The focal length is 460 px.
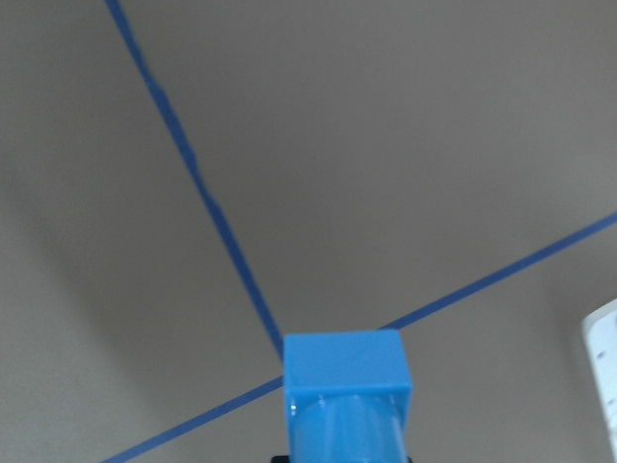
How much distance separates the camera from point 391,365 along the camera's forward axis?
0.132 metres

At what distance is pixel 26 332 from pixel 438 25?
0.398 m

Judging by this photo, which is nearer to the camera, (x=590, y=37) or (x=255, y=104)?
(x=255, y=104)

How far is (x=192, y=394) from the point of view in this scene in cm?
39.4

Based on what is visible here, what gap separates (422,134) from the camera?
1.227ft

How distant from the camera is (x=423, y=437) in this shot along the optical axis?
44.4 cm

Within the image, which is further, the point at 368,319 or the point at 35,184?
the point at 368,319

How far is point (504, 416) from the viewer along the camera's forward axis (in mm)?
458

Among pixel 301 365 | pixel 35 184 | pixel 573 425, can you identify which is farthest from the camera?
pixel 573 425

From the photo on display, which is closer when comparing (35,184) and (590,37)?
(35,184)

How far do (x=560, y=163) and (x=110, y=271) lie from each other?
1.273ft

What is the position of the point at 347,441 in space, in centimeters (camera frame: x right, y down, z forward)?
(1.0, 5.3, 11.6)

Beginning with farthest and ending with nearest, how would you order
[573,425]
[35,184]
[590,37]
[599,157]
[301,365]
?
[573,425] → [599,157] → [590,37] → [35,184] → [301,365]

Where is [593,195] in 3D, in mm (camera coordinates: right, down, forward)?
(260, -32, 417)

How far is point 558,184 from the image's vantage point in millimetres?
407

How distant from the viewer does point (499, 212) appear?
404mm

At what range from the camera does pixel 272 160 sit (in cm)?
35.7

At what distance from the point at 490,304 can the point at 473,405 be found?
105 millimetres

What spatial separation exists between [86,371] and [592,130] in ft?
1.559

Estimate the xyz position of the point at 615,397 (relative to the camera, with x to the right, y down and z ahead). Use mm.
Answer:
(312, 169, 462)

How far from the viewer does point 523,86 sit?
1.245 feet

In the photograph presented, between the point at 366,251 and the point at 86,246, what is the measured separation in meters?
0.222

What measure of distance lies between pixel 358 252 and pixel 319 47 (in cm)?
16.5
